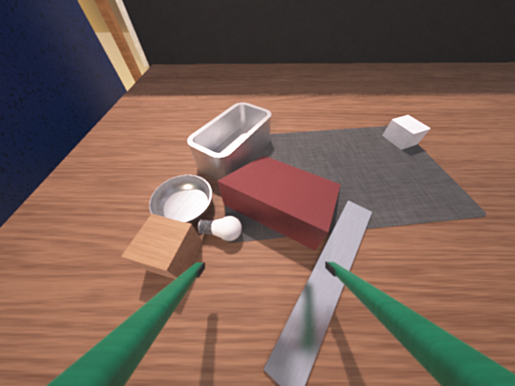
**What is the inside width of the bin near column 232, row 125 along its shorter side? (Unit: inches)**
2.4

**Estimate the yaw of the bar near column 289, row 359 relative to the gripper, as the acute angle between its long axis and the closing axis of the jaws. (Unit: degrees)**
54

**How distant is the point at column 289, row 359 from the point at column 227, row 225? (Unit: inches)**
5.1

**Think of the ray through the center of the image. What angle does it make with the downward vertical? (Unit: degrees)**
37

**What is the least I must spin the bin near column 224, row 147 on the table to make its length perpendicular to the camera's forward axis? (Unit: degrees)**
57

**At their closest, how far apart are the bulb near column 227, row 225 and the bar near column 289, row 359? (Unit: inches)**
3.5

